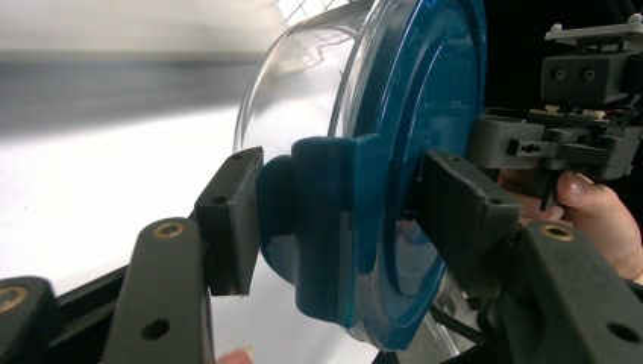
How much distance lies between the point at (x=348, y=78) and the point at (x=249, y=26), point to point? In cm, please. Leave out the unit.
27.1

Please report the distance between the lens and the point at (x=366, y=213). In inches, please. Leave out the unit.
3.7

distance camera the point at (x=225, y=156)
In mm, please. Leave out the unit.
262

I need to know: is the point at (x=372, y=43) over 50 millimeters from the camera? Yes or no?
yes

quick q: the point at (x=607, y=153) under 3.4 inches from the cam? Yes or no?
no

